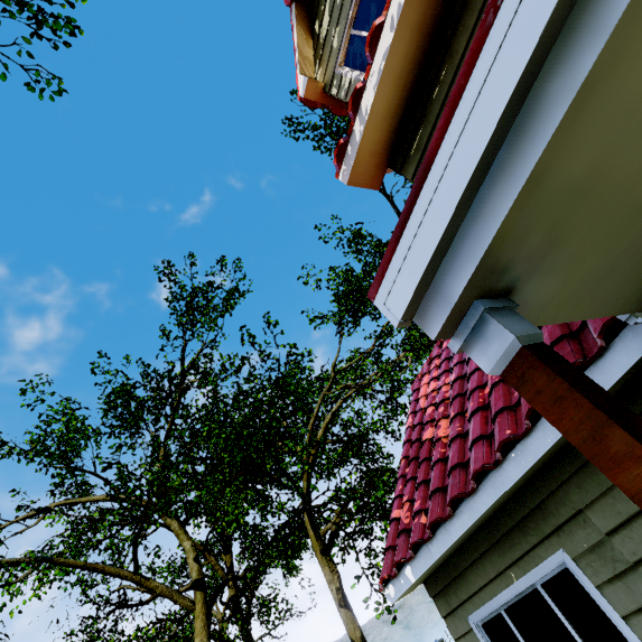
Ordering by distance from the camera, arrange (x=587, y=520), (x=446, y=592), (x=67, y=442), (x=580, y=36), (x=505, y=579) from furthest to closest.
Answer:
(x=67, y=442) → (x=446, y=592) → (x=505, y=579) → (x=587, y=520) → (x=580, y=36)

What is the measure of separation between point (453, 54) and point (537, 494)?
14.9ft

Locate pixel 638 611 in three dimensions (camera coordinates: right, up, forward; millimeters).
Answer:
(2786, -2535, 3138)

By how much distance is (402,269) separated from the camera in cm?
123

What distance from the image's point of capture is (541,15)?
779 millimetres

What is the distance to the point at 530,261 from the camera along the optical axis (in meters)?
1.17

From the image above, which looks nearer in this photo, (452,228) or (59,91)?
(452,228)

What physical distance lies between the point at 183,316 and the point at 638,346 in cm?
1760

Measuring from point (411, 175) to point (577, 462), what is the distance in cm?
334

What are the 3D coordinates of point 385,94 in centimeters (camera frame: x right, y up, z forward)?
(68, 234, 358)

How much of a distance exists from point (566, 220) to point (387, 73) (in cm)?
318

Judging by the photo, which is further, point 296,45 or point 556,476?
point 296,45

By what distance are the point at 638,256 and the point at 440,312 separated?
3.76 ft

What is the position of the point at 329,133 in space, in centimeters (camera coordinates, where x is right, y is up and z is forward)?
(75, 1402, 2624)

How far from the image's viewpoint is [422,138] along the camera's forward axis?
3654mm

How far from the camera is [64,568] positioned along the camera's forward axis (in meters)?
13.3

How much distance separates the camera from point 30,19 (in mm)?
7471

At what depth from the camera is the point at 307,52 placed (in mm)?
5324

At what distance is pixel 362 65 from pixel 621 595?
6.29 m

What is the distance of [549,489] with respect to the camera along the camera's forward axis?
3.70 meters

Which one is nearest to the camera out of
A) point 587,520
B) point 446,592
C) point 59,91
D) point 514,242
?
point 514,242

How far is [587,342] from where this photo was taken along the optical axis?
2958mm

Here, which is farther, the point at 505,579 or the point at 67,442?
the point at 67,442
